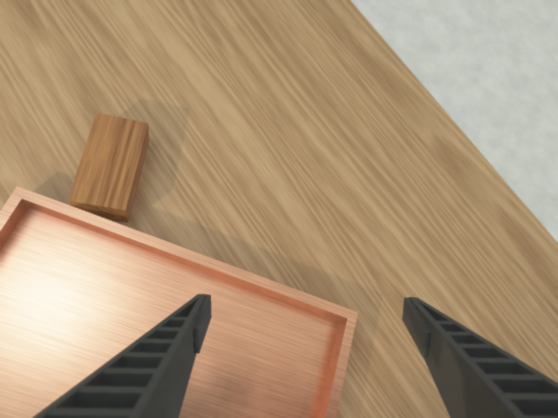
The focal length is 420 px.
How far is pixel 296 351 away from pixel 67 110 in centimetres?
29.2

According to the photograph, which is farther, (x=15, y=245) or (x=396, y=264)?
(x=396, y=264)

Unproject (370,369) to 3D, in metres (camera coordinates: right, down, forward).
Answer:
(0.077, 0.137, 0.356)

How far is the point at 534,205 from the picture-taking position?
1.360 metres

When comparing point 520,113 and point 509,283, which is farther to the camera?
point 520,113

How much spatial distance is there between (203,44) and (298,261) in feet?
0.823

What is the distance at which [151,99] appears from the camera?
40.3 centimetres

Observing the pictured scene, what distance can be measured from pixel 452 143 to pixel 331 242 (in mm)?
202

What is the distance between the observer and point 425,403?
35.6 cm

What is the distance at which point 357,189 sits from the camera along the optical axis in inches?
16.60

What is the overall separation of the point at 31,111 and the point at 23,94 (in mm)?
20

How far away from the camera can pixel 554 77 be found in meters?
1.640

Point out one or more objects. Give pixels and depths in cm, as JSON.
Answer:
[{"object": "block", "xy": [110, 167], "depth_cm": 33.7}, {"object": "tray", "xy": [129, 286], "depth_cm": 33.1}]

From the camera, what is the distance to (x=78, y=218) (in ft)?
1.060

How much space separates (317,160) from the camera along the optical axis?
1.388ft

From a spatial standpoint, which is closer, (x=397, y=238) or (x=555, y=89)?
(x=397, y=238)

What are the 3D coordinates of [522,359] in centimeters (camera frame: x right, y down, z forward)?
(23.0, 14.2, 39.5)

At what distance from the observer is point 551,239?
45.9 centimetres
